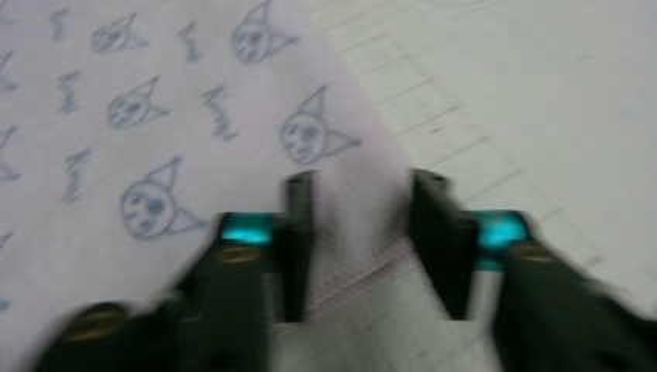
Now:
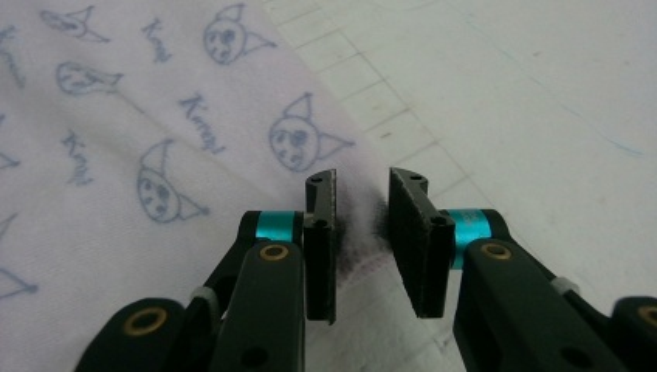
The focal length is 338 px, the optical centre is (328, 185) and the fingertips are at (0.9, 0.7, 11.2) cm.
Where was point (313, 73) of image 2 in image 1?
[357, 74]
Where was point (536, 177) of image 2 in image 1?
[590, 174]
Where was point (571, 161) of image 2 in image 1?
[625, 159]
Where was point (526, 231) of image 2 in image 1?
[582, 226]
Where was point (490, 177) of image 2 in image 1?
[543, 172]
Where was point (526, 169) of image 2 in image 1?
[578, 166]
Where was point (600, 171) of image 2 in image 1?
out of view
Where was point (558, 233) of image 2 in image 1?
[617, 228]
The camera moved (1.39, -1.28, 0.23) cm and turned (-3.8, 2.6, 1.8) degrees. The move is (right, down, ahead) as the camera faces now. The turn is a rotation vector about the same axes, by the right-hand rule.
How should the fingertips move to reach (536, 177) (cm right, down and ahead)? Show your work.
Match in image 1: (590, 174)
Lens distortion: small
Corrected for the turn = (590, 174) rotated by (3.8, -2.6, -1.8) degrees = (567, 144)
Disparity in y = 144 − 177 = -33 px
Pixels from centre = 144 − 185 = -41 px
Depth = (focal length × move down − pixels from centre × move ahead) / disparity = (338 × (-1.28) − (-41) × 0.23) / (-33) = (-432.64 − (-9.43)) / (-33) = -423.21 / (-33) = 12.8 cm
Right of the camera = (x − centre x) × depth / focal length = (536 − 328) × 12.8 / 338 = 7.9 cm
Down from the camera = (y − centre y) × depth / focal length = (177 − 185) × 12.8 / 338 = -0.3 cm
Offset = (right, down, depth) − fingertips = (7.9, -0.3, 12.8) − (0.9, 0.7, 11.2) = (7.0, -1.0, 1.6) cm
Would the fingertips close on that exact spot? no
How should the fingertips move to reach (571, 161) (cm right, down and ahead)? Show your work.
Match in image 1: (625, 159)
Lens distortion: small
Corrected for the turn = (625, 159) rotated by (3.8, -2.6, -1.8) degrees = (600, 129)
Disparity in y = 129 − 161 = -32 px
Pixels from centre = 129 − 185 = -56 px
Depth = (focal length × move down − pixels from centre × move ahead) / disparity = (338 × (-1.28) − (-56) × 0.23) / (-32) = (-432.64 − (-12.88)) / (-32) = -419.76 / (-32) = 13.1 cm
Right of the camera = (x − centre x) × depth / focal length = (571 − 328) × 13.1 / 338 = 9.4 cm
Down from the camera = (y − centre y) × depth / focal length = (161 − 185) × 13.1 / 338 = -0.9 cm
Offset = (right, down, depth) − fingertips = (9.4, -0.9, 13.1) − (0.9, 0.7, 11.2) = (8.5, -1.6, 1.9) cm
Would the fingertips close on that exact spot? no
